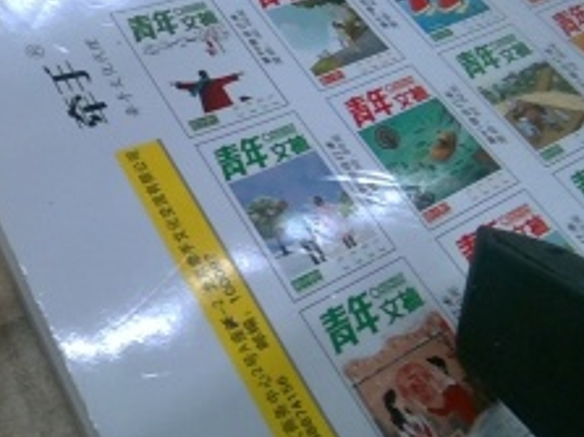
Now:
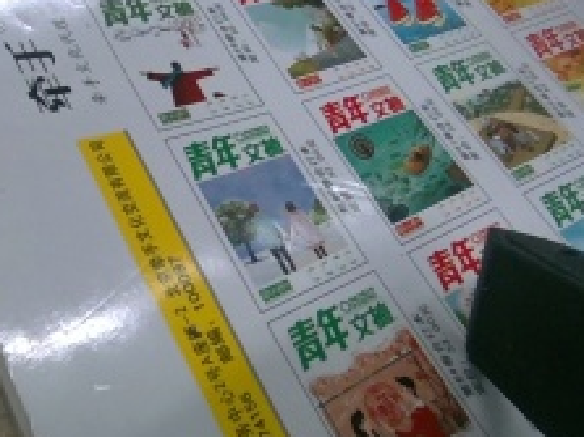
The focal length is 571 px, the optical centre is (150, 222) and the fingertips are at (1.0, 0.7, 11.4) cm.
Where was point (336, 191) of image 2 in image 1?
[362, 183]
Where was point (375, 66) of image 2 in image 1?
[398, 58]
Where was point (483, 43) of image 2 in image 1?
[507, 26]
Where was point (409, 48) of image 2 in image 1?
[432, 37]
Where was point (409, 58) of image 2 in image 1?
[433, 47]
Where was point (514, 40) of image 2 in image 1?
[540, 20]
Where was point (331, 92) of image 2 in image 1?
[354, 87]
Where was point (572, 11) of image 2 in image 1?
out of view
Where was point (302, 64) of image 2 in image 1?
[325, 61]
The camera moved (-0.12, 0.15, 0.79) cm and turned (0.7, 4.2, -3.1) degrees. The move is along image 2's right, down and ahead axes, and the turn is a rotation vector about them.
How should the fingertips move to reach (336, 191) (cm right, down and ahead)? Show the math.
Match in image 1: (362, 183)
Lens distortion: small
Corrected for the turn = (362, 183) rotated by (-0.7, -4.2, 3.1) degrees = (317, 201)
Shift in x = 317 − 336 = -19 px
Pixels from centre = 317 − 150 = 167 px
Depth = (focal length × move right − pixels from centre × move ahead) / shift = (571 × (-0.12) − 167 × 0.79) / (-19) = (-68.52 − 131.93) / (-19) = -200.45 / (-19) = 10.5 cm
Right of the camera = (x − centre x) × depth / focal length = (336 − 150) × 10.5 / 571 = 3.4 cm
Down from the camera = (y − centre y) × depth / focal length = (191 − 222) × 10.5 / 571 = -0.6 cm
Offset = (right, down, depth) − fingertips = (3.4, -0.6, 10.5) − (1.0, 0.7, 11.4) = (2.4, -1.3, -0.9) cm
Between the fingers? maybe
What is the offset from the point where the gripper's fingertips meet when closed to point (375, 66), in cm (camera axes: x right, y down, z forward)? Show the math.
Match in image 1: (398, 58)
Lens distortion: small
Corrected for the turn = (398, 58) rotated by (-0.7, -4.2, 3.1) degrees = (357, 82)
Shift in x = 357 − 375 = -18 px
Pixels from centre = 357 − 150 = 207 px
Depth = (focal length × move right − pixels from centre × move ahead) / shift = (571 × (-0.12) − 207 × 0.79) / (-18) = (-68.52 − 163.53) / (-18) = -232.05 / (-18) = 12.9 cm
Right of the camera = (x − centre x) × depth / focal length = (375 − 150) × 12.9 / 571 = 5.1 cm
Down from the camera = (y − centre y) × depth / focal length = (66 − 222) × 12.9 / 571 = -3.5 cm
Offset = (right, down, depth) − fingertips = (5.1, -3.5, 12.9) − (1.0, 0.7, 11.4) = (4.1, -4.2, 1.5) cm
Between the fingers? no
